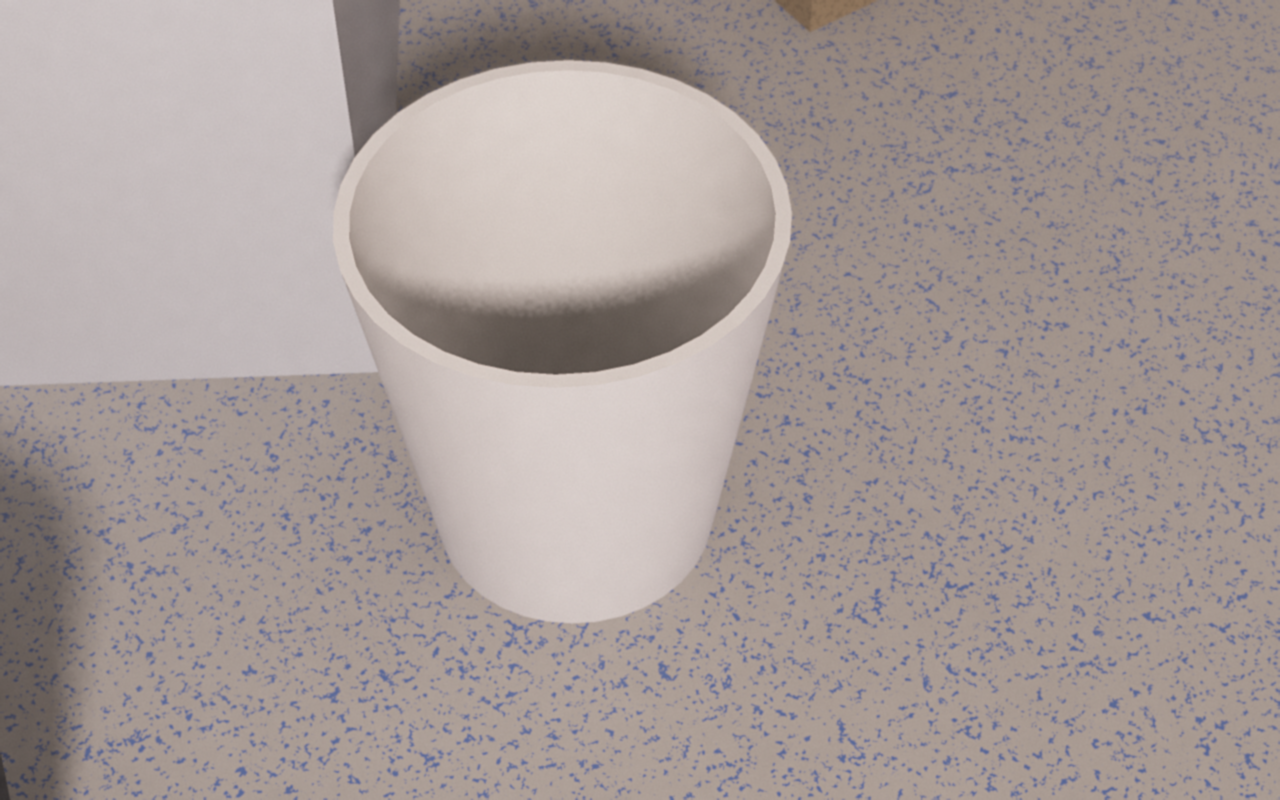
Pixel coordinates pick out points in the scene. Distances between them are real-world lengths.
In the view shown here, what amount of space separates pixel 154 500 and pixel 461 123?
115 millimetres

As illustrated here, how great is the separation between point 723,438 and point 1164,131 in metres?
0.190

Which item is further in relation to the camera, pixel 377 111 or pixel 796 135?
pixel 796 135

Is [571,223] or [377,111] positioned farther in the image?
[377,111]

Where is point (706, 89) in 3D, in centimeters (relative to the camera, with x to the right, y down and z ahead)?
(1.7, -8.1, 57.7)

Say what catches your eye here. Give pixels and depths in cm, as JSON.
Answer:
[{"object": "cup", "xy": [559, 280], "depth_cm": 47.9}]

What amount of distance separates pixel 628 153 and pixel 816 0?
0.147 meters

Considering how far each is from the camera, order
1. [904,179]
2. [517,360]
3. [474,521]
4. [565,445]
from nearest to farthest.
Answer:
1. [565,445]
2. [474,521]
3. [517,360]
4. [904,179]

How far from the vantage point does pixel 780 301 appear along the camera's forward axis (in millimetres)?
528

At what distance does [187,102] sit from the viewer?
17.66 inches

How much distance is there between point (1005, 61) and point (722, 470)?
184 millimetres

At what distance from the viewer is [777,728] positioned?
45.2 centimetres

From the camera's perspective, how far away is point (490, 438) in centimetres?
40.9

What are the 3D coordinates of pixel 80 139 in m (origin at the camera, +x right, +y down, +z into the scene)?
(-0.115, -0.054, 0.455)

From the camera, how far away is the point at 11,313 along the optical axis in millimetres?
494

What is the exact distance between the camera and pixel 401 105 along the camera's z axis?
57.3 centimetres

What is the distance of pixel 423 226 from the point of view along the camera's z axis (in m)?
0.451

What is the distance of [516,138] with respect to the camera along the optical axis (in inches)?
17.82
